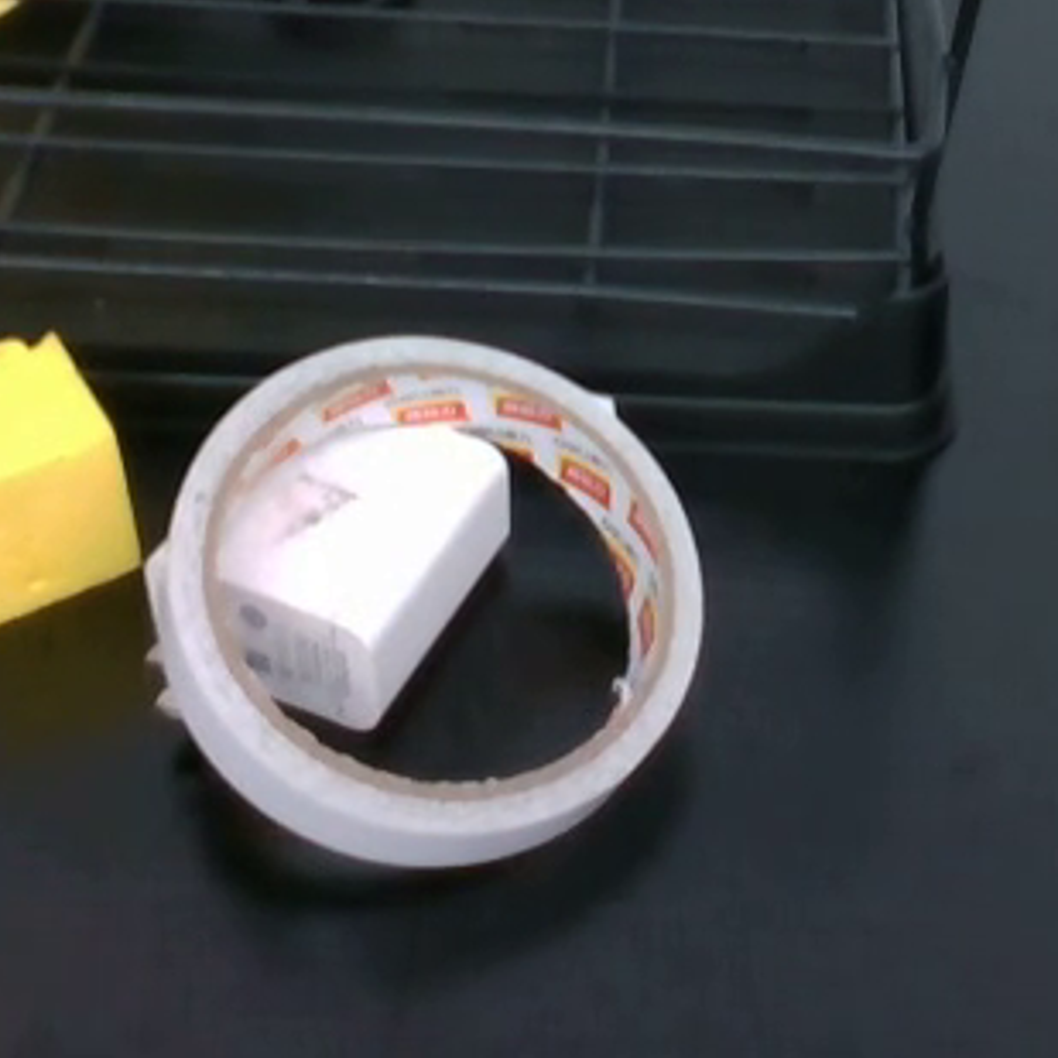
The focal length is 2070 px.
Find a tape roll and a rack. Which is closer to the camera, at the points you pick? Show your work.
Tape roll: pixel (364, 813), depth ≈ 33.9 cm
Rack: pixel (539, 22), depth ≈ 53.9 cm
Depths: 33.9 < 53.9
Answer: tape roll
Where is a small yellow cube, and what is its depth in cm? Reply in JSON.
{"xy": [1, 443], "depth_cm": 38.4}
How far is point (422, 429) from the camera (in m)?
0.394
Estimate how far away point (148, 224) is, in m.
0.471
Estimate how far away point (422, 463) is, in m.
0.390
